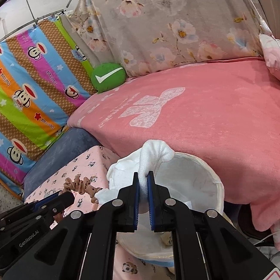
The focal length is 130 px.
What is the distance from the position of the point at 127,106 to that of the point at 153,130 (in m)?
0.28

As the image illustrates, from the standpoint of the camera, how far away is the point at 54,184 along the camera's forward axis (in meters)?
0.50

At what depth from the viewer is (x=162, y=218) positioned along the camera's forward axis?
67mm

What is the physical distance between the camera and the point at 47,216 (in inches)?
3.42

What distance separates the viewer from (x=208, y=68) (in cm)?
56.7

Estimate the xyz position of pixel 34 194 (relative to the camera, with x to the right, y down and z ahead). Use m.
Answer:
(-0.606, 0.303, 0.532)

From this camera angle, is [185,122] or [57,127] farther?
[57,127]

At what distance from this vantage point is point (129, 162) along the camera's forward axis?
0.463 feet

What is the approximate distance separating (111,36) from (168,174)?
44.78 inches

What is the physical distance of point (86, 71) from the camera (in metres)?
1.14

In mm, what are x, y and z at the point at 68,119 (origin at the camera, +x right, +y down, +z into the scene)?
(-651, -191, 1095)

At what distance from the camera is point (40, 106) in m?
0.87

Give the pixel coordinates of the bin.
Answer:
[207,189]

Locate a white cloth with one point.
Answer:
(155, 155)

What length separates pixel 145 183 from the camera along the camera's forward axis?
107 mm

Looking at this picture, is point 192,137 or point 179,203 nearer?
point 179,203

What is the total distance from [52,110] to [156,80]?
89.3 centimetres

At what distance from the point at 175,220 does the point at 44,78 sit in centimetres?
126.5

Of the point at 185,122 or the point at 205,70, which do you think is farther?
the point at 205,70
